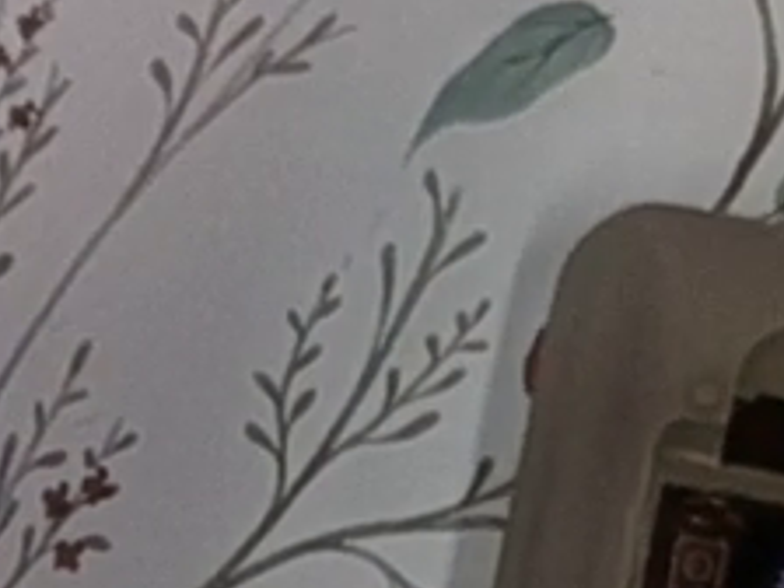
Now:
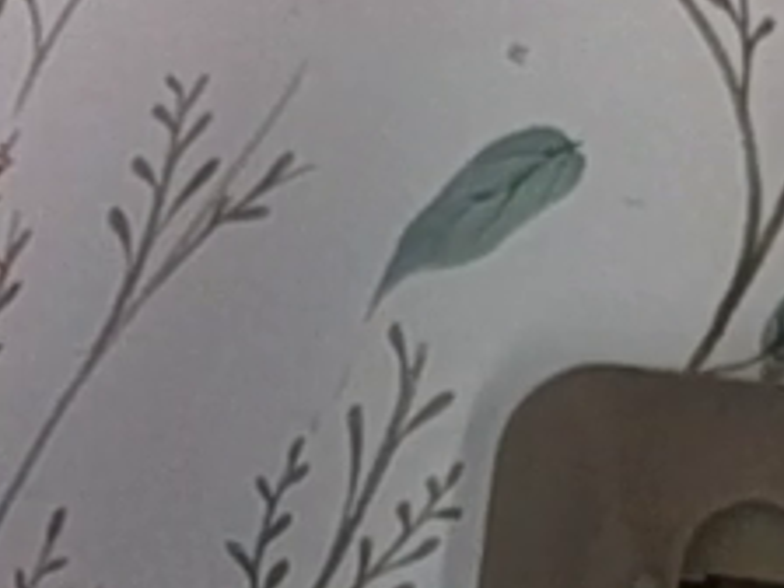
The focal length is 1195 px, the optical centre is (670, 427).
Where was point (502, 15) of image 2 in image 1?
out of view
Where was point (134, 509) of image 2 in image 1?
[162, 341]
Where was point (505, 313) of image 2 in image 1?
[536, 164]
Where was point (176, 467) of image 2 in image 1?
[207, 301]
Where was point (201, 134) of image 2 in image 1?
out of view
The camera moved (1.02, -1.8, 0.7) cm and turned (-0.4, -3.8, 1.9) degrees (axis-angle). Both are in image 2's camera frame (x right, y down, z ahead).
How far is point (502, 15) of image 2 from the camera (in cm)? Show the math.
Same point in image 1: out of view, so can't triangulate
Depth ≈ 12.9 cm
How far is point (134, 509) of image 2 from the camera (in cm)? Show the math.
Same point in image 1: (162, 341)
Lens distortion: too large to triangulate
Depth ≈ 12.3 cm
